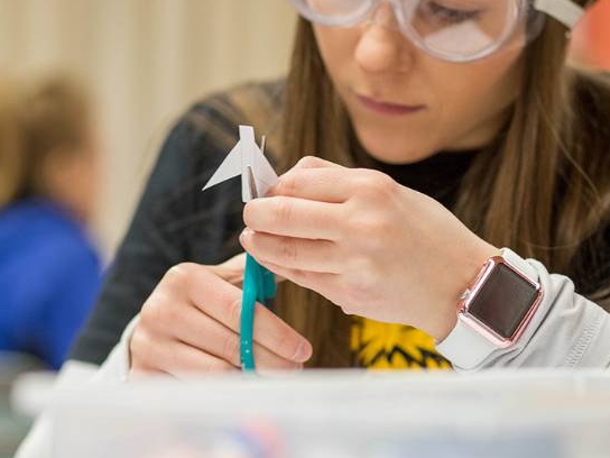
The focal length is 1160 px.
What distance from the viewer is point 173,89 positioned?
492 cm

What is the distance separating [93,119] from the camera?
337 centimetres

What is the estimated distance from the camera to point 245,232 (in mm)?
876

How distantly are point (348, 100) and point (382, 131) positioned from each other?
5cm

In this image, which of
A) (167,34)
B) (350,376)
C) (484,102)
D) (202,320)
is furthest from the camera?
(167,34)

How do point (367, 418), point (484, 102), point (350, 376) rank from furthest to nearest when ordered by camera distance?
point (484, 102) → point (350, 376) → point (367, 418)

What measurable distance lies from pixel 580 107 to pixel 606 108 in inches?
1.2

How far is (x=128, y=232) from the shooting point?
1347mm

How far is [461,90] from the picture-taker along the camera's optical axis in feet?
3.71

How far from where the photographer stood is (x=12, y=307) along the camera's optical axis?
2985 millimetres

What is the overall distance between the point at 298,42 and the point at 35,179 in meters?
2.02

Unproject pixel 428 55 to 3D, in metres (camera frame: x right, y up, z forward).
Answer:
(0.12, 0.16, 1.09)

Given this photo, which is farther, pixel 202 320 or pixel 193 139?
pixel 193 139

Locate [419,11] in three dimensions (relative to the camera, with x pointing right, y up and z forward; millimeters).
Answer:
(106, 199, 1060)

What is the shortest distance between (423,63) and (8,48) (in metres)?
4.11

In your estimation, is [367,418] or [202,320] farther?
[202,320]

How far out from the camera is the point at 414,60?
110cm

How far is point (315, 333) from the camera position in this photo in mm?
1169

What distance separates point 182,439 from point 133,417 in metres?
0.03

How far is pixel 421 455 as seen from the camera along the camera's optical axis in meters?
0.50

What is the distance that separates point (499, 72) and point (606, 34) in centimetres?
363

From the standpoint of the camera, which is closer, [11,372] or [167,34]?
[11,372]

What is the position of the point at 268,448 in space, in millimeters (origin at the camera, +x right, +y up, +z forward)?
(-16, -97, 514)
